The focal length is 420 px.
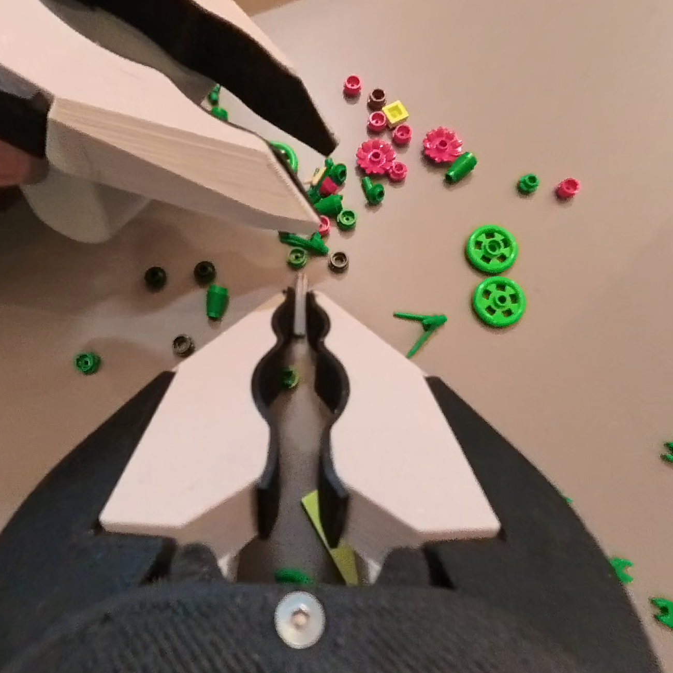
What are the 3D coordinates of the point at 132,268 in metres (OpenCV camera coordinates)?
(-0.078, -0.026, 0.152)

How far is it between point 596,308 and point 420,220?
2.88 inches

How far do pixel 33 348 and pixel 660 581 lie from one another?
0.754 feet

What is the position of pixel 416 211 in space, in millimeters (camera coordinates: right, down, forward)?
(31, -49, 167)

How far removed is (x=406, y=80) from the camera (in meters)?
0.18

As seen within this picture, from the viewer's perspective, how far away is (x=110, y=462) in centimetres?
7.1

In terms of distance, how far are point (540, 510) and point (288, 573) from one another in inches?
3.75

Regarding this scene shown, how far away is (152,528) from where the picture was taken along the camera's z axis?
62 mm

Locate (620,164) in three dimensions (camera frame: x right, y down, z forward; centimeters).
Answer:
(11.4, -6.9, 17.8)

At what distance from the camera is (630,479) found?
0.505ft

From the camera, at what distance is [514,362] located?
0.16m

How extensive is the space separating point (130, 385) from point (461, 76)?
183 mm

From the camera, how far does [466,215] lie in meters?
0.17

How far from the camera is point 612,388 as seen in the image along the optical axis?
160 millimetres

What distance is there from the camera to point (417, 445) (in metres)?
0.08

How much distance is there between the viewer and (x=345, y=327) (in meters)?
0.11

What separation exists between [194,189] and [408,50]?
0.14 m

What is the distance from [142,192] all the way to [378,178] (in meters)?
0.10
